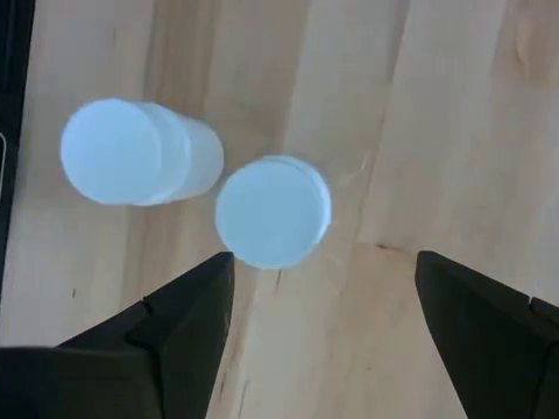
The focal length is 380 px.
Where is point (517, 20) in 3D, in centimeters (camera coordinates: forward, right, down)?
(17.1, 11.2, -8.9)

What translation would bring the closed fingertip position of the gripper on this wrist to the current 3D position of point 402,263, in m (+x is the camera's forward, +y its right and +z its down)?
(0.081, 0.046, 0.010)

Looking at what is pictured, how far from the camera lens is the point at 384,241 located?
0.190 metres

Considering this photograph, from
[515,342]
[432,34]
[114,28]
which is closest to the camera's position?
[515,342]

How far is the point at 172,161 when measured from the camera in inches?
5.36

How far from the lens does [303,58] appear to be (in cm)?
18.6

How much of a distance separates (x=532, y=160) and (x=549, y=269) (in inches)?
2.17

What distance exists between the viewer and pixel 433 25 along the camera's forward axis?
0.578ft

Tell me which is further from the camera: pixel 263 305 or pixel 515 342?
pixel 263 305

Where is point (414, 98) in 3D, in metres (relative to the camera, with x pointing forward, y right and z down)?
(0.181, 0.066, -0.054)

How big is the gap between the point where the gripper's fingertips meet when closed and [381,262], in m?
0.090

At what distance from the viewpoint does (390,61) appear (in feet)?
0.593

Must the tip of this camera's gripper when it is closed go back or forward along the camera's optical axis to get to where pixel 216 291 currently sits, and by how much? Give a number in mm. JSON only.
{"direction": "back", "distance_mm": 20}

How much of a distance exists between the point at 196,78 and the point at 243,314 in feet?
0.412

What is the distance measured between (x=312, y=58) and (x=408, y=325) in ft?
0.471

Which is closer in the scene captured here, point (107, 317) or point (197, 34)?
point (197, 34)

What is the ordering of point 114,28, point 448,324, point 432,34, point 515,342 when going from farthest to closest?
point 114,28
point 432,34
point 448,324
point 515,342

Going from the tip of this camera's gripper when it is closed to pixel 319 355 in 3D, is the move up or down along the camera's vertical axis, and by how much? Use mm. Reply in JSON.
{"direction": "down", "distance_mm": 60}

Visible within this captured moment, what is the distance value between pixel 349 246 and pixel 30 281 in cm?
17.9

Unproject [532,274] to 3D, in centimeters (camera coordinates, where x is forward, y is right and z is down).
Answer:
(18.1, 12.6, 3.2)

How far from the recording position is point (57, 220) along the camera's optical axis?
213mm

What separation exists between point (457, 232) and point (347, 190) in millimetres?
58

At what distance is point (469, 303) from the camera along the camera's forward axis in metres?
0.076

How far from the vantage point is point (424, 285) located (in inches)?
3.83

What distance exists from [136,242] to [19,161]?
0.079 meters

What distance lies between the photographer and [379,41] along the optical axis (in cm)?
18.1
